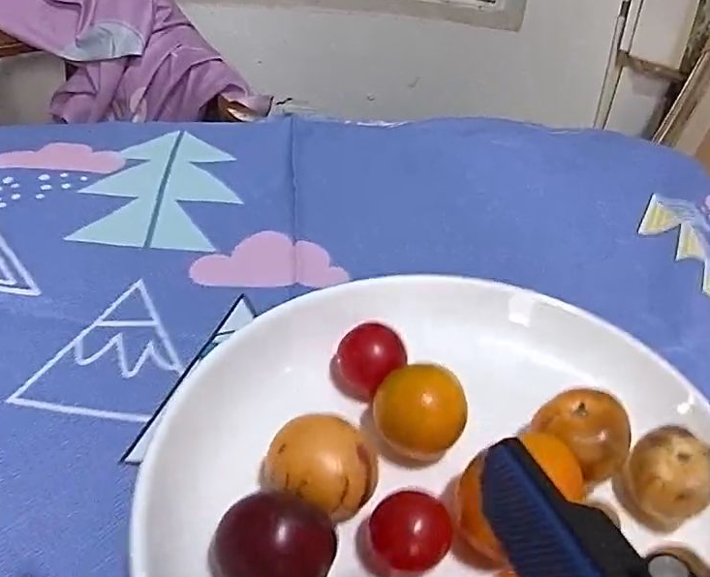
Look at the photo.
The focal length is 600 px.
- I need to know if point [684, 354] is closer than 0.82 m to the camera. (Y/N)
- Y
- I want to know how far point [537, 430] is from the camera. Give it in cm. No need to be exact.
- Maybe 23 cm.
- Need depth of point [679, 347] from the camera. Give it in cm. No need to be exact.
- Roughly 34 cm from the viewpoint.
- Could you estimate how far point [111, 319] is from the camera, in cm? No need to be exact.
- 28 cm, roughly.
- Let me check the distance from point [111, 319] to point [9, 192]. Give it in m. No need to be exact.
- That's roughly 0.15 m.
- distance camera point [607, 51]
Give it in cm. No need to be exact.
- 134 cm.
